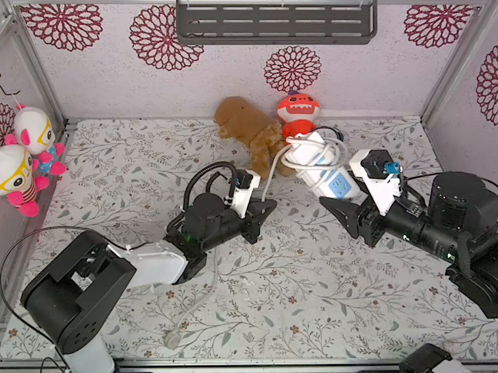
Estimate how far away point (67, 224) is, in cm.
100.4
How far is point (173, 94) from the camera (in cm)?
120.2
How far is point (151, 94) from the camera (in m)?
1.205
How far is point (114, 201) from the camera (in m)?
1.046
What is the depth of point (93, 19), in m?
1.008
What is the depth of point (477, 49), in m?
1.042
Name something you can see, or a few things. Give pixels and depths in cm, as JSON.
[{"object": "white plush blue dotted shirt", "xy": [34, 133], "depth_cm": 96.0}, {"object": "white plush red striped shirt", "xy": [8, 171], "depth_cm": 86.0}]
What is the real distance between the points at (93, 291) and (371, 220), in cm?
37.5
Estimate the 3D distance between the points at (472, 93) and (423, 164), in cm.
23.3
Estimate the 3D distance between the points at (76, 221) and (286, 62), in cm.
73.1
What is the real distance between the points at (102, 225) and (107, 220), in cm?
2.3
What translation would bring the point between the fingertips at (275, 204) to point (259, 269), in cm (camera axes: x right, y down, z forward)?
-2.9, 16.5, 7.4
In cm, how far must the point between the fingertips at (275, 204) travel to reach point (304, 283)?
21.3
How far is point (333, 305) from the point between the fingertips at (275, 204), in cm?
27.0
